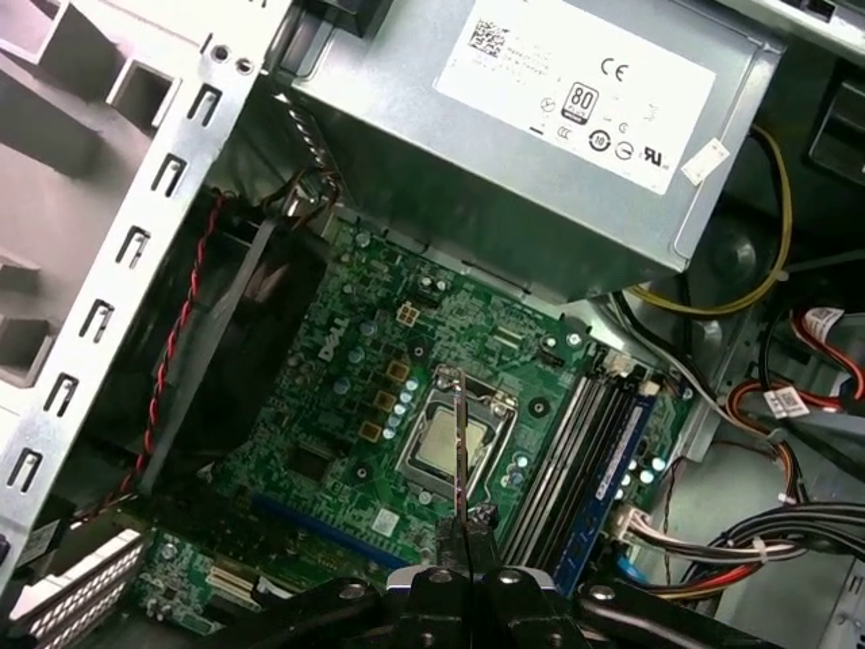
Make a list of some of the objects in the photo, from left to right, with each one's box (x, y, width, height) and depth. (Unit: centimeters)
- green motherboard: [124, 219, 567, 414], 30.0 cm
- silver power supply unit: [291, 0, 492, 303], 16.4 cm
- silver CPU: [397, 368, 119, 130], 29.5 cm
- yellow cable: [628, 124, 165, 192], 26.4 cm
- black cable bundle: [684, 503, 181, 78], 24.0 cm

